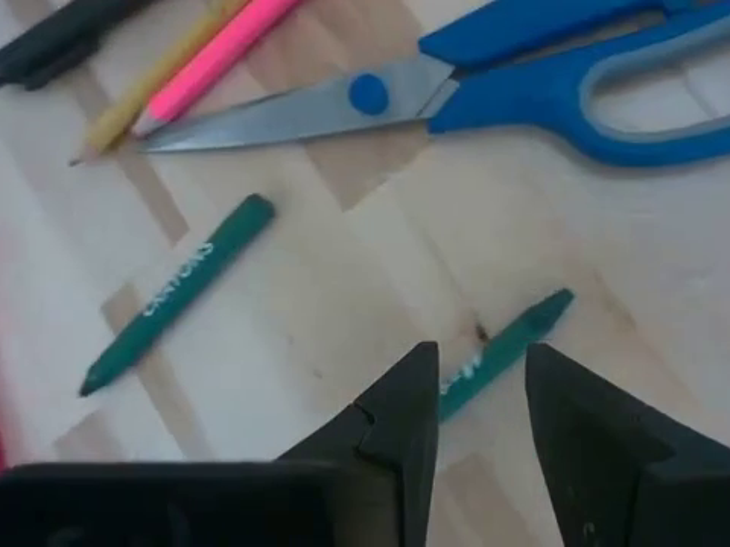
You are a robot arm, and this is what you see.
Which way should the camera turn, left or right, for the green crayon at (x=504, y=353) to leave the frame before whatever is at the centre of the current view does?
Left
Looking from the bottom of the picture upward, is the blue-handled scissors at (x=618, y=69) seen earlier than the green crayon at (x=504, y=353)?
No
Suppose the pink pencil at (x=219, y=58) is moved to where the blue-handled scissors at (x=618, y=69) now sits. Which way does it go in the image, left or right?
Right
Suppose the pink pencil at (x=219, y=58) and the green crayon at (x=504, y=353) trade spots. Would the pink pencil at (x=219, y=58) then be the one farther left in the image?
No
Tearing strips off a print of this image starting at its bottom, which of the pink pencil at (x=219, y=58) or the green crayon at (x=504, y=353) is torn away first?
The green crayon
